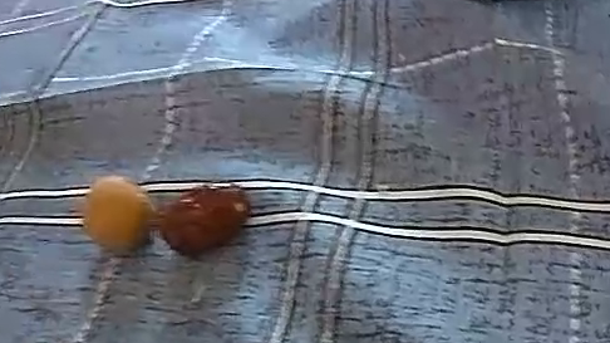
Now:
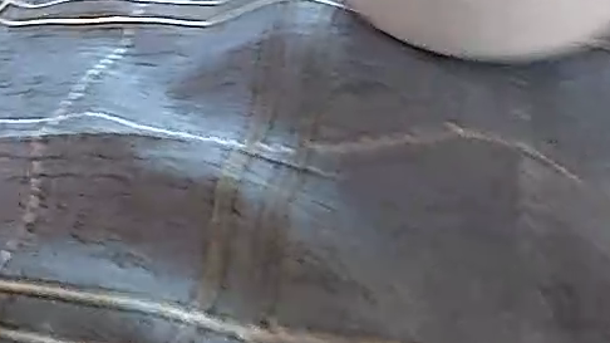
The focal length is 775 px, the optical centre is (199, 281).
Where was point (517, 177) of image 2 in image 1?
[551, 70]
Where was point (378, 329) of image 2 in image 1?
[457, 180]
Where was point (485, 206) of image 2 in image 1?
[527, 92]
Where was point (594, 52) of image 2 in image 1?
out of view
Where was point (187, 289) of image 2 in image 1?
[306, 170]
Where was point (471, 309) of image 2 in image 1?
[525, 161]
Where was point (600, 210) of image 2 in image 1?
out of view
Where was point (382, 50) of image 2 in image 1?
out of view
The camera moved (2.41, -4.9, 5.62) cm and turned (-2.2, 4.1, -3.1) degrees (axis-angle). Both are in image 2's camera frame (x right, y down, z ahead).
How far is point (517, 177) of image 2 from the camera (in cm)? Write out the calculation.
Match in image 1: (551, 70)
Lens distortion: too large to triangulate
Estimated depth ~ 19.2 cm
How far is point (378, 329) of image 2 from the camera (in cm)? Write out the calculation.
Match in image 1: (457, 180)
Lens distortion: too large to triangulate
Estimated depth ~ 18.3 cm
